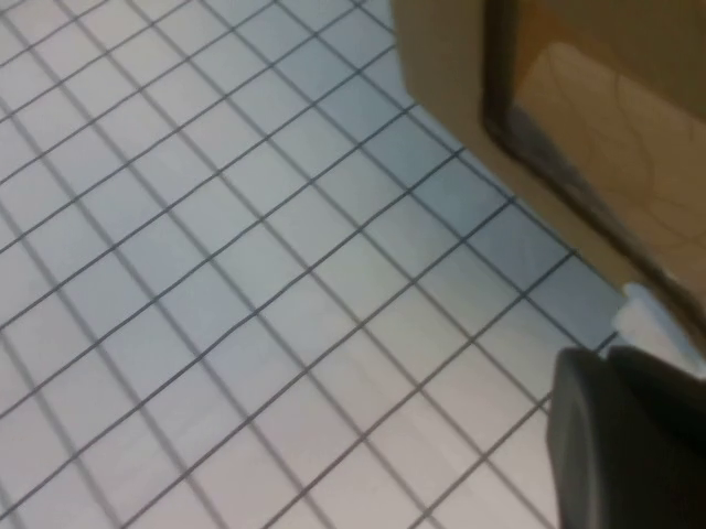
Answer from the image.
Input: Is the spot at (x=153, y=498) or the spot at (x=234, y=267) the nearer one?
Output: The spot at (x=153, y=498)
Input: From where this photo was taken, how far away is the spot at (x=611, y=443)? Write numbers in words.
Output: Eight centimetres
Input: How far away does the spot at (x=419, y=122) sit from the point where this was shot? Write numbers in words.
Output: Forty-four centimetres
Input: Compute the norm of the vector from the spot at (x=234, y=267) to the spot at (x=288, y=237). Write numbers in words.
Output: Four centimetres
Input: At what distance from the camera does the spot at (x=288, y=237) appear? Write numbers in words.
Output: Forty-one centimetres
